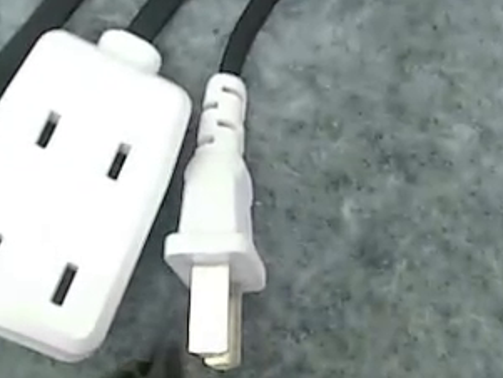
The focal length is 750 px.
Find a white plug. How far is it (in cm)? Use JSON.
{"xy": [211, 251], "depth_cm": 12.2}
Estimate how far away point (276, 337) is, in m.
0.142
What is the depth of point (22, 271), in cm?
11.4
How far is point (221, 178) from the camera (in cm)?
12.9
